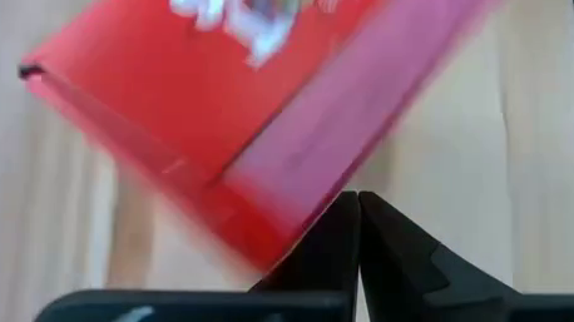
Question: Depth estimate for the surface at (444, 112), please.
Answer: 0.192 metres

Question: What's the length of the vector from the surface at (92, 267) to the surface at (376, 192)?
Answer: 0.120 metres

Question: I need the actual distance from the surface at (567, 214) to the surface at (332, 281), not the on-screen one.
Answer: 0.187 metres

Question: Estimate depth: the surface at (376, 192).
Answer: 0.182 metres

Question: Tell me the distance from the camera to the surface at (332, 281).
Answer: 0.061 metres

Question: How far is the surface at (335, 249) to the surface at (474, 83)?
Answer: 0.161 metres

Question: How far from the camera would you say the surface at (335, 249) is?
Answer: 0.071 metres

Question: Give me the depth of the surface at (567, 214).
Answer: 0.192 metres

